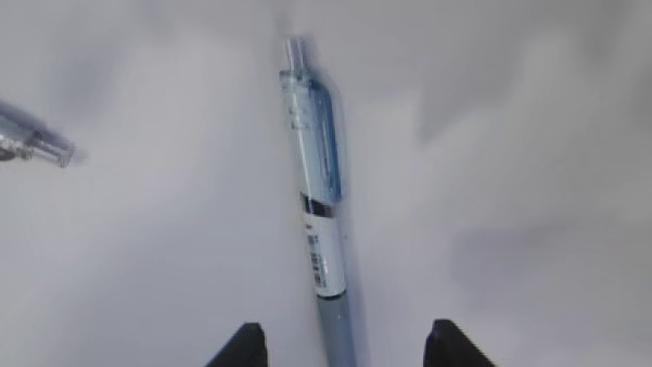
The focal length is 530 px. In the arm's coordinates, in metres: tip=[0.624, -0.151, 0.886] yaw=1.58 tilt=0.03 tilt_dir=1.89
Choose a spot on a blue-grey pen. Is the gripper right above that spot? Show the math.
Blue-grey pen: at (307, 98)
Spot straight below the gripper: (333, 205)
Offset right in the image: about -0.009 m
Offset up in the image: about 0.038 m
Image right, in the arm's axes = (cos(yaw), sin(yaw)) = (cos(1.58), sin(1.58)) = (-0.009, 1.000)
Image up, in the arm's axes = (-sin(yaw), cos(yaw)) = (-1.000, -0.009)
Move = offset right * image right + offset up * image up = -0.009 * (-0.009, 1.000) + 0.038 * (-1.000, -0.009) = (-0.038, -0.009) m
Target = tip + move = (0.624, -0.151) + (-0.038, -0.009) = (0.586, -0.160) m
Length of the move = sqrt((-0.038)^2 + (-0.009)^2) = 0.039 m
Lined up (within 0.02 m)? 0.039 >= 0.02, so no
